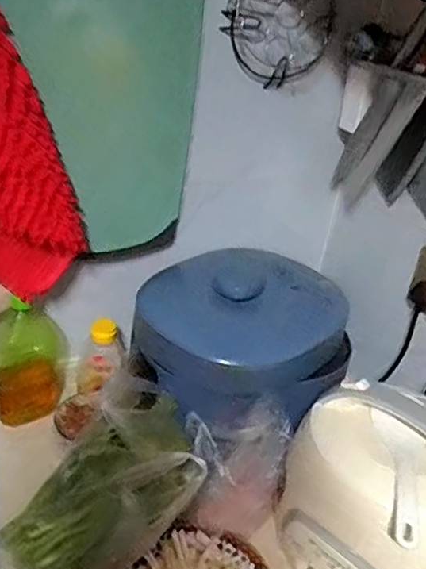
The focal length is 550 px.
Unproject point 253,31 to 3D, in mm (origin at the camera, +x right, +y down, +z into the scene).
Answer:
(56, -348, 743)

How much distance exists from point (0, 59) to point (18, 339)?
390mm

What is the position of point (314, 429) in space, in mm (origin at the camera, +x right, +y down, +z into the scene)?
(120, 172, 668)

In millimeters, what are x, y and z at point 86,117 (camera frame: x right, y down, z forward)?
(-167, -221, 711)

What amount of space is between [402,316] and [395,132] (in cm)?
27.1

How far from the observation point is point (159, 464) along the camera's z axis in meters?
0.571

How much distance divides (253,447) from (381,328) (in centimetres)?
31.5

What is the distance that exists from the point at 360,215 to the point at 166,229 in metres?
0.320

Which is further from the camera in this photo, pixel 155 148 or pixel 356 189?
pixel 356 189

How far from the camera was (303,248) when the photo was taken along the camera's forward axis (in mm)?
988

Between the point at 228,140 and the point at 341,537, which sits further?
the point at 228,140

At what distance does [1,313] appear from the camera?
0.783 m

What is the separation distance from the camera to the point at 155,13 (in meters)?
0.702

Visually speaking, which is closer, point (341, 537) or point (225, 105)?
point (341, 537)

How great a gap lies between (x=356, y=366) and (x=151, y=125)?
1.705 feet

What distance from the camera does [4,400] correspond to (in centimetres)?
84.6

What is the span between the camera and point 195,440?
0.658m

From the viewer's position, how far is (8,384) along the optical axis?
834mm

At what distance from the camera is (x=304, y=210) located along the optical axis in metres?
0.954

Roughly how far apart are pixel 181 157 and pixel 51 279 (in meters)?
0.261

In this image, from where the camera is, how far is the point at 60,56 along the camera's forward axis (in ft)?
2.176

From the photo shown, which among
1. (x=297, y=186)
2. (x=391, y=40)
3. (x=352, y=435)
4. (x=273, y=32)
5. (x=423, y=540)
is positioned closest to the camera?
(x=423, y=540)

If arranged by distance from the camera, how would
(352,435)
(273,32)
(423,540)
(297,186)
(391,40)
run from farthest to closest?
1. (297,186)
2. (391,40)
3. (273,32)
4. (352,435)
5. (423,540)
